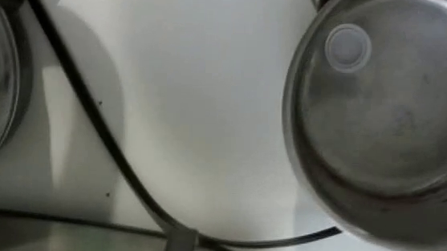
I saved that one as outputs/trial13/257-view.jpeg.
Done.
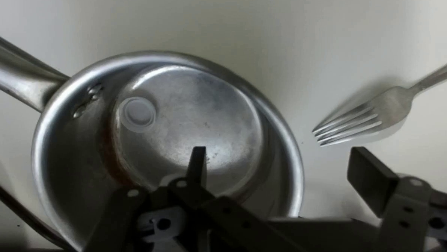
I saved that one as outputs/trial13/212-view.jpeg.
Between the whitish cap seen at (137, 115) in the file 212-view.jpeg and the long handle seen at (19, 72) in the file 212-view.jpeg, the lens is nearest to the long handle.
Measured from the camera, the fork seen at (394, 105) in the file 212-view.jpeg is 21.5 centimeters away.
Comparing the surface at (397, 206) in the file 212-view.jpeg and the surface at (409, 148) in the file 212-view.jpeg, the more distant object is the surface at (409, 148) in the file 212-view.jpeg.
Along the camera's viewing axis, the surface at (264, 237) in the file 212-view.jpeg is 7.7 centimeters out.
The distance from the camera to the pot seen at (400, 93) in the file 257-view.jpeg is 38.0 centimeters.
